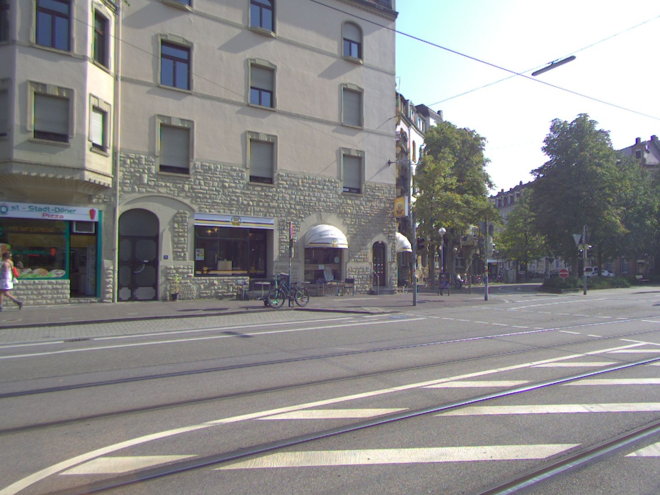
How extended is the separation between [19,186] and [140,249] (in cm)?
436

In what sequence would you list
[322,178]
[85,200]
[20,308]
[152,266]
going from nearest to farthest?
1. [20,308]
2. [85,200]
3. [152,266]
4. [322,178]

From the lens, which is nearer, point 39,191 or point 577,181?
point 39,191

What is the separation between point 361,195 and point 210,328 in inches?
522

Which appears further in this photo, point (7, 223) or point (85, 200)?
point (7, 223)

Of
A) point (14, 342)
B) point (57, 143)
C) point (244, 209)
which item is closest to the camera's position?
point (14, 342)

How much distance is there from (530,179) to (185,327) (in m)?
36.6

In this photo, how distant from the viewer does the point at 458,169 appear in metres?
36.5

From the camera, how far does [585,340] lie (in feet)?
26.3

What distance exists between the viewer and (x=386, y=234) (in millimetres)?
23509

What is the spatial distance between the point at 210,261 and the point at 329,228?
5839 millimetres

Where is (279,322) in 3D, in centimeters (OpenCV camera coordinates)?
(-142, 206, 1223)

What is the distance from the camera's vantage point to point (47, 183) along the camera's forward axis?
15.5 metres

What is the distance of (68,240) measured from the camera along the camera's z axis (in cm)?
1944

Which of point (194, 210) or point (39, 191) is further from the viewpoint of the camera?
point (194, 210)

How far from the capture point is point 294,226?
2086 cm

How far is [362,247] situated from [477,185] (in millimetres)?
18729

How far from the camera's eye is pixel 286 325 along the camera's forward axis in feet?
37.4

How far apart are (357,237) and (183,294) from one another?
9.11 m

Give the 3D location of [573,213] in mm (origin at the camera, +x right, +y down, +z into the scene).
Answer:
(19784, -2658, 33608)

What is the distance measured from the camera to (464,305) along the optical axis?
16547 millimetres

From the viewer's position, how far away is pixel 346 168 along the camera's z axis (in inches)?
894

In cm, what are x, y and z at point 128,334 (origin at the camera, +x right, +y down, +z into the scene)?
(-488, 204, 1065)
